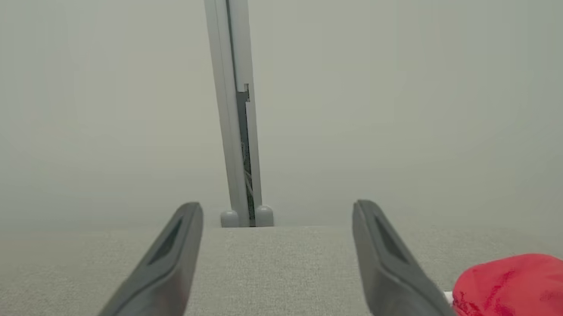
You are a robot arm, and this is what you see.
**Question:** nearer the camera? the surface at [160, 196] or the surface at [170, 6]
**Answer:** the surface at [170, 6]

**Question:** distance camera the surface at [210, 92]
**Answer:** ~70.3 cm

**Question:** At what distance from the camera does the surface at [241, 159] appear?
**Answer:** ~75.5 cm

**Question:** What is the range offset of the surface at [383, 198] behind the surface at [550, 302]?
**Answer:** ~51.9 cm

